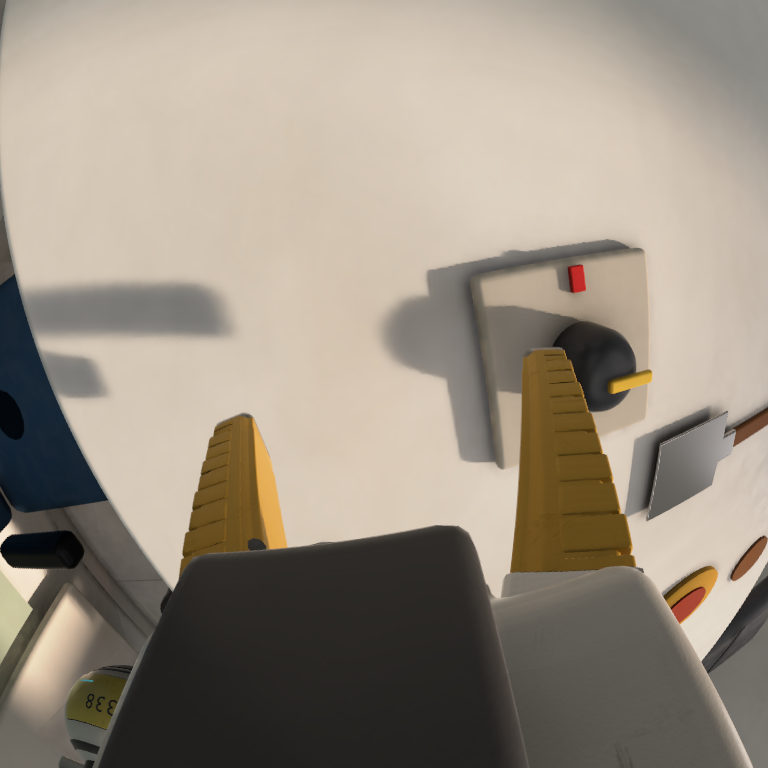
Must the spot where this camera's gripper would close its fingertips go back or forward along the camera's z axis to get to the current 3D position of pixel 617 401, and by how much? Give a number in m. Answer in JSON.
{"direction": "forward", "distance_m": 0.026}

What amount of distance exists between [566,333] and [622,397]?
0.05 metres

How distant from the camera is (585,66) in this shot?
16.2 centimetres

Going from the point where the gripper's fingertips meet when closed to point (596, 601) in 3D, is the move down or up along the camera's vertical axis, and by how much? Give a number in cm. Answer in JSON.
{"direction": "down", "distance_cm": 1.7}

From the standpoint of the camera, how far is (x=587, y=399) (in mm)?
193

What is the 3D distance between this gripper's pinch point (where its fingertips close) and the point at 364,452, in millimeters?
79

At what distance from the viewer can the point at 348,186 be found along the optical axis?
184 mm

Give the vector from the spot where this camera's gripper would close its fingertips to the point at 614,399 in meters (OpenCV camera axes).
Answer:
(0.131, -0.002, 0.024)

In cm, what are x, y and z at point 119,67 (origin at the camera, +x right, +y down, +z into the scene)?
(-16.6, -19.8, 13.6)

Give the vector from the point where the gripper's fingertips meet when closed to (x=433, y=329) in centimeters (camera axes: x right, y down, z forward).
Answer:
(2.6, -4.3, 4.7)

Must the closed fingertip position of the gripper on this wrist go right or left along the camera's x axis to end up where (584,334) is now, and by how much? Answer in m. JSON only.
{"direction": "right", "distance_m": 0.110}

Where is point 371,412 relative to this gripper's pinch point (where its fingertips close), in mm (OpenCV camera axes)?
(-10, 6, 61)

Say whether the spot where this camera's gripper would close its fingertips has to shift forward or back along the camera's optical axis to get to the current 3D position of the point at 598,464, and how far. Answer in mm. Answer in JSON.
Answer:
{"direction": "back", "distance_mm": 92}

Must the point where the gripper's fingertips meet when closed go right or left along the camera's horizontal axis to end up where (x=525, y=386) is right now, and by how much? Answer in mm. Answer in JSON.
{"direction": "right", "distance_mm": 48}

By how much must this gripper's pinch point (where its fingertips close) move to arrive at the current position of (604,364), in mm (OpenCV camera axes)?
(118, -22, 15)

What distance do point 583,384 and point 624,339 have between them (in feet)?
0.13

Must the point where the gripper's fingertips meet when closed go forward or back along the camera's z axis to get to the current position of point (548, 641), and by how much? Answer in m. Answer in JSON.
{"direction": "back", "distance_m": 0.133}

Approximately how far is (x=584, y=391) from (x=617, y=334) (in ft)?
0.13

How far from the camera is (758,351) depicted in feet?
0.82

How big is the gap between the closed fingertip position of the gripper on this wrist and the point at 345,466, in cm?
8.9
